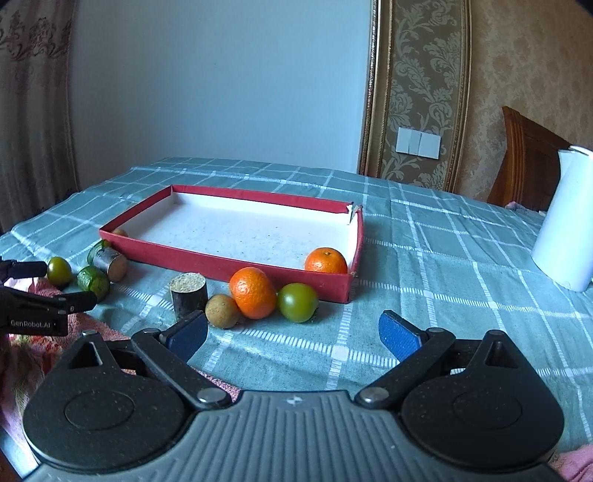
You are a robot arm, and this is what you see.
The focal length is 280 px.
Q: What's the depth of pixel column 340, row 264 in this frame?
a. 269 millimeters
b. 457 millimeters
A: a.
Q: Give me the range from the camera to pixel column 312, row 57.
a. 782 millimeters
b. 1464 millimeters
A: a.
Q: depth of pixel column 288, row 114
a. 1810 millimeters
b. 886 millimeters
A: b.
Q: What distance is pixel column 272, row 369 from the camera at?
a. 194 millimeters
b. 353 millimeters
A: a.
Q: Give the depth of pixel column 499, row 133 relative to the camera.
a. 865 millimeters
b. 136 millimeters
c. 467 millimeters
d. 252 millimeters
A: a.
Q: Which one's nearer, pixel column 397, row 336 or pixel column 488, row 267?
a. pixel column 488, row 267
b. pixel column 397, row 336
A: b.
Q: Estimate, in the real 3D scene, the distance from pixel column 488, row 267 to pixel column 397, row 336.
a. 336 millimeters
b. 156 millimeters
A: a.
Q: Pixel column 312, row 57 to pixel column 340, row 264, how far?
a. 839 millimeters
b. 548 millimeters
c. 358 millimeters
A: a.
